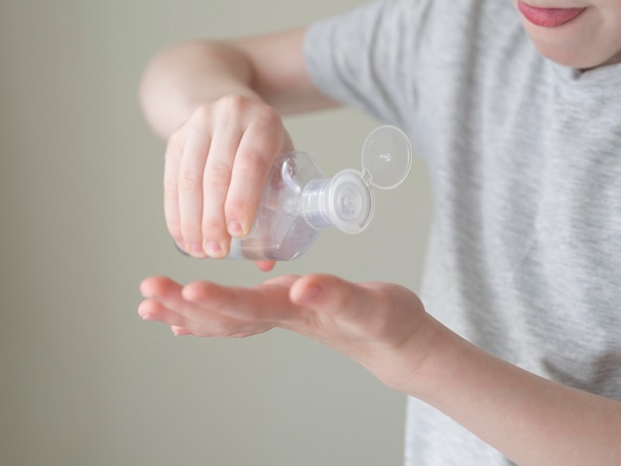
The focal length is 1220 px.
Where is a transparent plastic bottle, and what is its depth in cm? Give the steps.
Position in the image: (320, 197)
Edges: (227, 257), (408, 146)
Apparent size = sqrt((408 - 227)^2 + (257 - 146)^2) = 212 px
True size ≈ 9.4 cm
Depth = focal length * true size / apparent size = 1220 * 9.4 / 212 = 54.1 cm
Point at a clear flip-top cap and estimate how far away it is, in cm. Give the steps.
Position in the image: (372, 174)
Edges: (335, 226), (402, 131)
Apparent size = sqrt((402 - 335)^2 + (226 - 131)^2) = 116 px
True size ≈ 5.0 cm
Depth = focal length * true size / apparent size = 1220 * 5.0 / 116 = 52.6 cm
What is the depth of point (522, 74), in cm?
67.4
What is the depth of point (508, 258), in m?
0.658
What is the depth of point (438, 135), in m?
0.705
